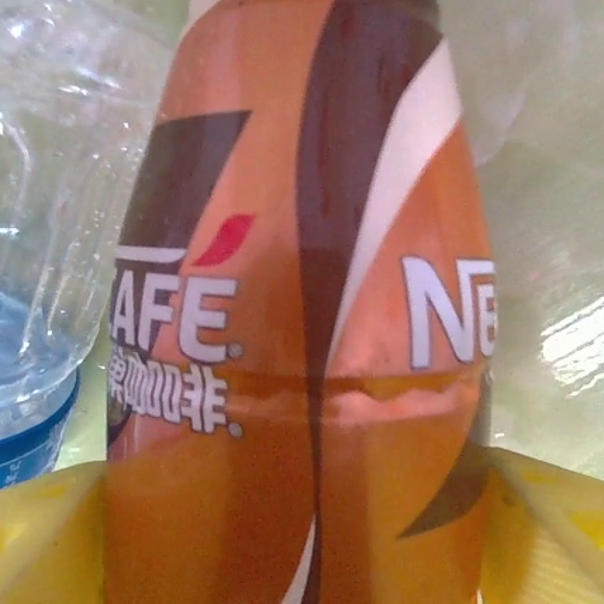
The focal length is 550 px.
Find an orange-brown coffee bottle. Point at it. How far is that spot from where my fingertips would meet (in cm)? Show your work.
Where the fingertips would meet: at (293, 481), depth ~ 9.3 cm
Orange-brown coffee bottle: at (304, 321), depth ~ 6.0 cm
Forward = object depth - fingertip depth = 6.0 - 9.3 = -3.3 cm
Right of the fingertips ~ 0.1 cm
Down from the fingertips ~ -3.1 cm
Distance = sqrt(forward**2 + right**2 + down**2) = sqrt((-3.3)**2 + 0.1**2 + (-3.1)**2) = 4.5 cm
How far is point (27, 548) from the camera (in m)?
0.064
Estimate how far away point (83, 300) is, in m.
0.129
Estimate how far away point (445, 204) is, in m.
0.065
